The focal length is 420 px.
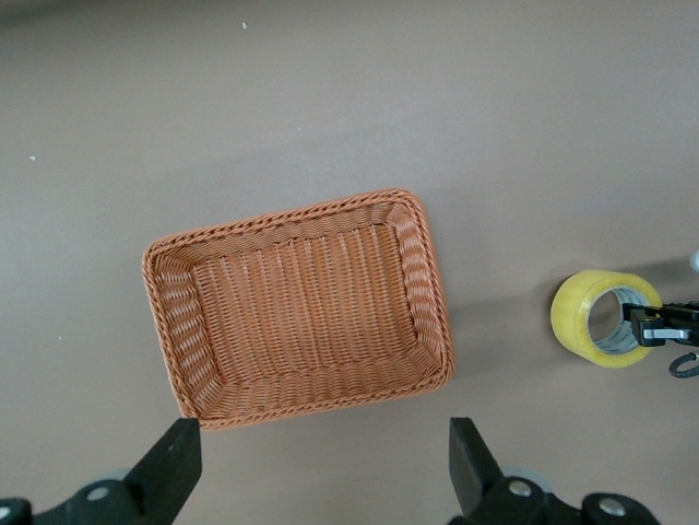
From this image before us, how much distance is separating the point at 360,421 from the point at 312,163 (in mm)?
348

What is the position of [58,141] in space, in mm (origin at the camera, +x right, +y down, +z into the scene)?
(-388, -165, 553)

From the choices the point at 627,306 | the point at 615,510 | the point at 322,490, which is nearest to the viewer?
the point at 615,510

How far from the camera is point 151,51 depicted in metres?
0.538

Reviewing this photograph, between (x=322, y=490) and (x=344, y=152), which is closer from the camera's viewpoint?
(x=344, y=152)

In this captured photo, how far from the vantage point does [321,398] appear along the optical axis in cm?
51.4

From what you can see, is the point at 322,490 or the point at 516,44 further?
the point at 322,490

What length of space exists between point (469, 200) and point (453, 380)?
236 millimetres

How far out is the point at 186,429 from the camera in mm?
139

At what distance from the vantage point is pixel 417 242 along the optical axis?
1.633ft

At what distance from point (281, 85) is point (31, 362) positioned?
1.670 ft

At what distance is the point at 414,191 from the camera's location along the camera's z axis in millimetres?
542

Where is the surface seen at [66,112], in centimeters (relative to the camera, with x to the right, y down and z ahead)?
(-37.6, -20.3, 54.9)

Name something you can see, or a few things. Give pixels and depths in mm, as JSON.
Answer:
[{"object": "tape", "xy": [606, 317], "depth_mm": 550}, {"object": "brown basket", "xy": [165, 327], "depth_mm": 507}]

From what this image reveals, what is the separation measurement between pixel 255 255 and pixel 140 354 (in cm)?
21.3

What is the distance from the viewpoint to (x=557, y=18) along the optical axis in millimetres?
517

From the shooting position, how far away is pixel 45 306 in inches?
22.57

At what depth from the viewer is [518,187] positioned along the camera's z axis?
0.537 m
